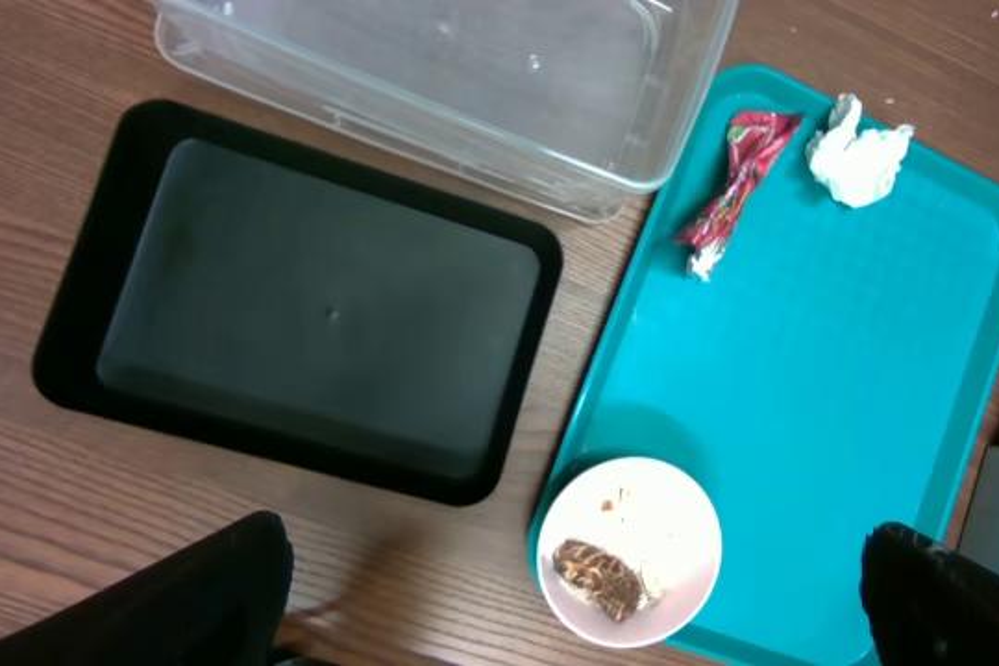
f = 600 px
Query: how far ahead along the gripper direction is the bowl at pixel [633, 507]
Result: Roughly 24.7 cm.
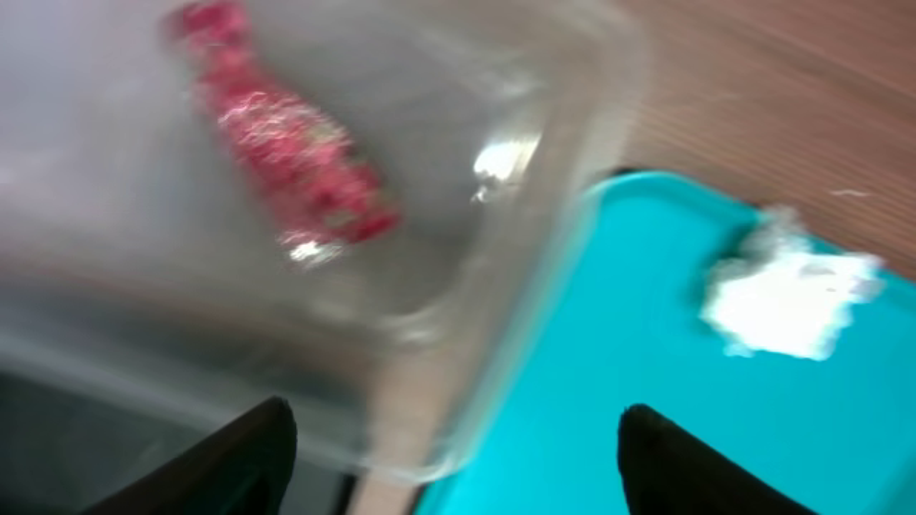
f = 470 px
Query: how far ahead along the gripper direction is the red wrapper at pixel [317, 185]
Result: Roughly 15.1 cm.
